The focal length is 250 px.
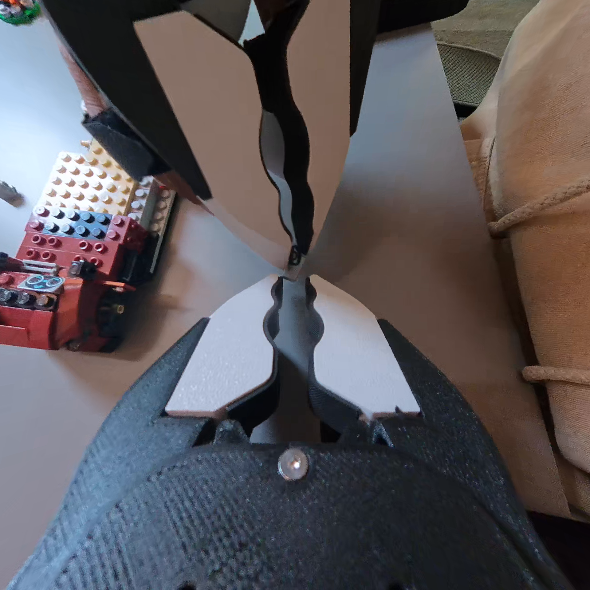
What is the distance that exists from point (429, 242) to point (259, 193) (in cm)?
12.7

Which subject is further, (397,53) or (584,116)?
(397,53)

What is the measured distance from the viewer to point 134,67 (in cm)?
5.8

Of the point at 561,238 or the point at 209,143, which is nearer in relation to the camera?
the point at 209,143

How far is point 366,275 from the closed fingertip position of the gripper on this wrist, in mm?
48

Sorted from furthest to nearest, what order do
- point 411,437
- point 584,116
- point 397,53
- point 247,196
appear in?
point 397,53
point 584,116
point 247,196
point 411,437

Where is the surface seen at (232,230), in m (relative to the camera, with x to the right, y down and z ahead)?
(-0.025, -0.026, 0.099)

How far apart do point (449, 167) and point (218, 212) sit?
179 mm

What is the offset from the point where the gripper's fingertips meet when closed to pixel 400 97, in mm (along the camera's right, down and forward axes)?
(83, -147, 51)

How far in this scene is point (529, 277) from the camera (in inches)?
5.22

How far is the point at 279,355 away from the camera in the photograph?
144mm

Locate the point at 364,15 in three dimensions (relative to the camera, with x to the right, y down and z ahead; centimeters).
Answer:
(2.3, -9.1, 8.1)

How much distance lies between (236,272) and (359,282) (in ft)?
0.25

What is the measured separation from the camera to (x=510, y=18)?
4.345 ft

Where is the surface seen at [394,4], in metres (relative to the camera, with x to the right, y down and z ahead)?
(0.079, -0.233, 0.198)

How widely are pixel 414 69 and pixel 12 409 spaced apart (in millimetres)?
355

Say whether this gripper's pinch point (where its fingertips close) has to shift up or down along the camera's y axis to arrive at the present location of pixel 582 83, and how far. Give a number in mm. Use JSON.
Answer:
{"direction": "up", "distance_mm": 88}

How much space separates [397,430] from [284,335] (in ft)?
0.31

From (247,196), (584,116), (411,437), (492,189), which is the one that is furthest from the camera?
(492,189)

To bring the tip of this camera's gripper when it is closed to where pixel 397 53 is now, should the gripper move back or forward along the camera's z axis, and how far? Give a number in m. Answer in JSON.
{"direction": "forward", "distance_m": 0.062}

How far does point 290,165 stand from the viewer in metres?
0.10

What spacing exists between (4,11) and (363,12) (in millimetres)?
300

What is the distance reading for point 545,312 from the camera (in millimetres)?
126

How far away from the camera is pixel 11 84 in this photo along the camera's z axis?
7.23 inches

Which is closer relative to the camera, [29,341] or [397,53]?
[29,341]

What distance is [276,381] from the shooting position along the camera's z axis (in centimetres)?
7.4

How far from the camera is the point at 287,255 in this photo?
118 mm
